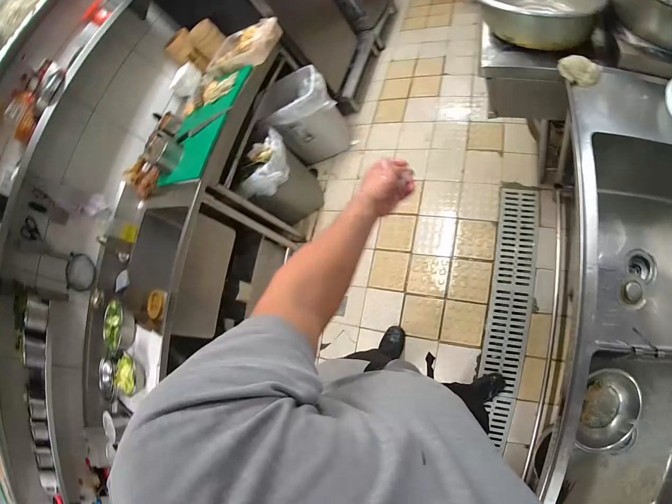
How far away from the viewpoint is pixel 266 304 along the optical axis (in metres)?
0.386

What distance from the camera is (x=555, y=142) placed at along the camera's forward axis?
122.1 centimetres

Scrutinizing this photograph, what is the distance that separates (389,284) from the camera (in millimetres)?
1710

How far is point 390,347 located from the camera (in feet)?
5.256

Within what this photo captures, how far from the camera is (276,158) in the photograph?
158.0 cm

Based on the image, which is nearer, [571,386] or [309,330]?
[309,330]

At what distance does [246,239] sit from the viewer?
1.653 meters

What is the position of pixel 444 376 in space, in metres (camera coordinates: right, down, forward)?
(0.522, 0.616, 1.448)

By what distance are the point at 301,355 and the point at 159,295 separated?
1591 millimetres

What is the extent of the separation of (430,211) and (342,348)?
0.900m

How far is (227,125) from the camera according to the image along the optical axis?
137.0 cm

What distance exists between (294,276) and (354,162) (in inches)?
73.60

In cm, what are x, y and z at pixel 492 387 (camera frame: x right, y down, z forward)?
(71.4, 64.1, 129.3)

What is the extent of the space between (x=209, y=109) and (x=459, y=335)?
5.518 feet

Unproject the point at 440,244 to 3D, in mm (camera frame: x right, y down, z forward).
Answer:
(551, -43, 1652)

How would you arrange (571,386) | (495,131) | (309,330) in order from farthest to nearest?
(495,131) > (571,386) > (309,330)

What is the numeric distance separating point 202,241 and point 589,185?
1.373 m

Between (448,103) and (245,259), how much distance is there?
1632 mm

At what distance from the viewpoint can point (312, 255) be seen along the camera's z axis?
0.411 meters

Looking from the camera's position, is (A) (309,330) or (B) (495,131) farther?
(B) (495,131)

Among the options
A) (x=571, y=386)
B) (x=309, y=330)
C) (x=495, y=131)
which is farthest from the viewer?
(x=495, y=131)

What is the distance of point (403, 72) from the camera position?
2273mm

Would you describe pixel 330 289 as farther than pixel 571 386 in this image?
No
